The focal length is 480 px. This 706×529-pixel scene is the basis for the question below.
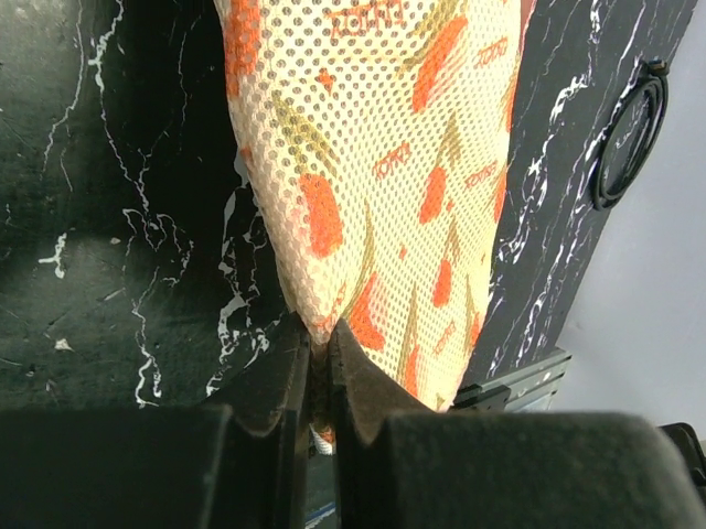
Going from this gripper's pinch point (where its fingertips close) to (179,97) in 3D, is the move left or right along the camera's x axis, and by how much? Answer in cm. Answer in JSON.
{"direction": "left", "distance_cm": 5.2}

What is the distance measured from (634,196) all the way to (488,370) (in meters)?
0.313

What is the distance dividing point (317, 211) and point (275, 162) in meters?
0.016

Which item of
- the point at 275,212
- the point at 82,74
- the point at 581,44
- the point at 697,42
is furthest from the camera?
the point at 697,42

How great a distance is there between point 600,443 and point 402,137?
0.427 feet

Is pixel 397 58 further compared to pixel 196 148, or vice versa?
pixel 196 148

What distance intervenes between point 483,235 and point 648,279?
49.1 centimetres

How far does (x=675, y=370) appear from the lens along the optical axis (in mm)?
590

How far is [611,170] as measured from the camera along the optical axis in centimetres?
53.3

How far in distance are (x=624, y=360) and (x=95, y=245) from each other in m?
0.659

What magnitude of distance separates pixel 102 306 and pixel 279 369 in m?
0.111

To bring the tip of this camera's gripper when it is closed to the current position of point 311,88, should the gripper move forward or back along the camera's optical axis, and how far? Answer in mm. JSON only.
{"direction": "back", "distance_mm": 34}

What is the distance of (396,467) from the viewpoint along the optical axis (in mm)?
34

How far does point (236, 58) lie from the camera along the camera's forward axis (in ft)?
0.358

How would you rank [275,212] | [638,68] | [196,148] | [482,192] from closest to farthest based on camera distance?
1. [275,212]
2. [196,148]
3. [482,192]
4. [638,68]

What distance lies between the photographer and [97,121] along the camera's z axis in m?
0.151

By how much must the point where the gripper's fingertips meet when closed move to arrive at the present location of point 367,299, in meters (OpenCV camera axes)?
(0.015, -0.008, 0.009)

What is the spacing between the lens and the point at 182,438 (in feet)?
0.105

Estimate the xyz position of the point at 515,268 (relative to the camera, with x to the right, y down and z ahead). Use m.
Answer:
(0.148, 0.004, 0.445)

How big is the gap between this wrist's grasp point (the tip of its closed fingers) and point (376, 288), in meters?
0.025

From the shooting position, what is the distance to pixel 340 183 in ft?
0.409

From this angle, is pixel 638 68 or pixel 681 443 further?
pixel 638 68

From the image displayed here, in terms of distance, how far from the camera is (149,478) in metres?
0.030

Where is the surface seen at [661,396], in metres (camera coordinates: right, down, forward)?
(0.380, 0.163, 0.604)

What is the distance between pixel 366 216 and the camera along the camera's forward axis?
0.487ft

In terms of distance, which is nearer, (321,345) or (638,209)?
(321,345)

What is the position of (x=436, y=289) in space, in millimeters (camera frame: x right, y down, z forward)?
(34, 10, 201)
